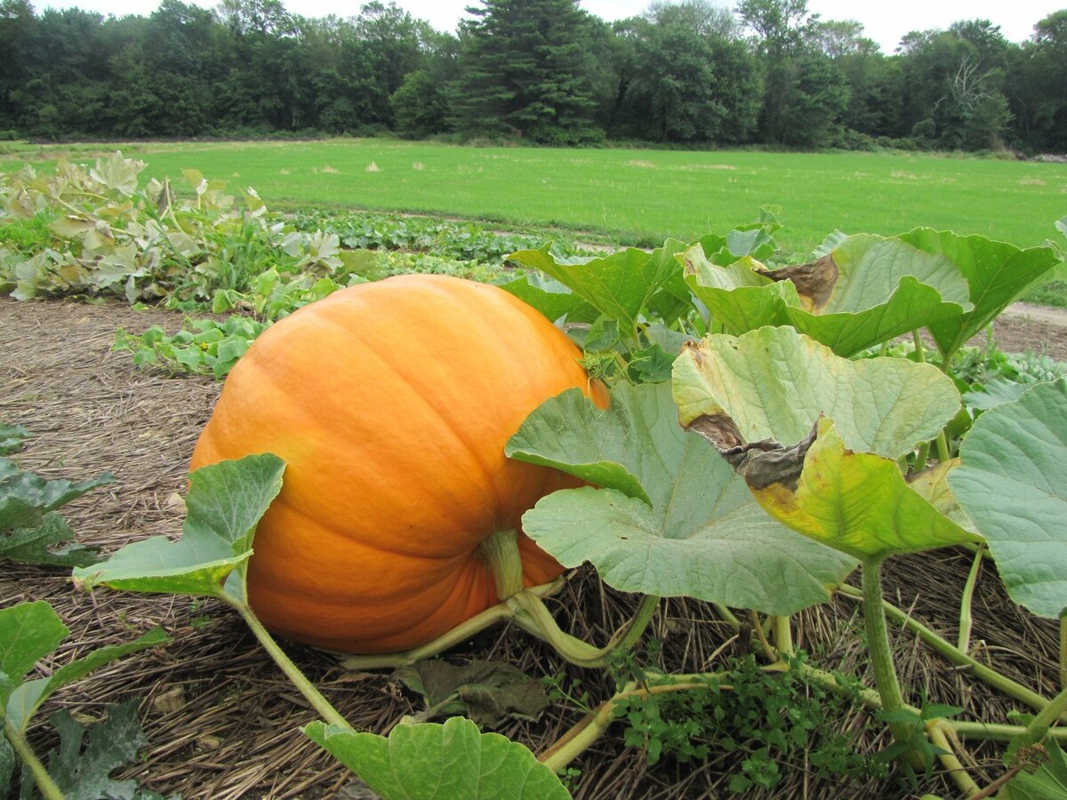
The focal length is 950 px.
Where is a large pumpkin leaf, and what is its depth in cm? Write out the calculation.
Position in the image: (663, 508)
Endpoints: (523, 426), (823, 598)
Size in pixels = √((823 − 523)² + (598 − 426)²) = 346 px
True size ≈ 44.1 cm
Depth = focal length × true size ÷ size in pixels = 950 × 44.1 ÷ 346 = 121.1 cm
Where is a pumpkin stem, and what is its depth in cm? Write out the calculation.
Position in the image: (502, 562)
Endpoints: (496, 532), (510, 596)
Size in pixels = √((510 − 496)² + (596 − 532)²) = 66 px
True size ≈ 10.2 cm
Depth = focal length × true size ÷ size in pixels = 950 × 10.2 ÷ 66 = 146.8 cm
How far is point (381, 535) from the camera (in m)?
1.349
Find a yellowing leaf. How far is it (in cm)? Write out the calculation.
Position in the image: (857, 503)
Endpoints: (750, 484), (981, 540)
Size in pixels = √((981 − 750)² + (540 − 484)²) = 238 px
True size ≈ 24.7 cm
Depth = focal length × true size ÷ size in pixels = 950 × 24.7 ÷ 238 = 98.6 cm
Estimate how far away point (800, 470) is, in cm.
99.0
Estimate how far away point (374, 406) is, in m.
1.368
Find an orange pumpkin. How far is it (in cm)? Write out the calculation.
Position in the image: (390, 454)
Endpoints: (314, 644), (461, 282)
Size in pixels = √((461 − 314)² + (644 − 282)²) = 391 px
True size ≈ 57.4 cm
Depth = focal length × true size ÷ size in pixels = 950 × 57.4 ÷ 391 = 139.5 cm
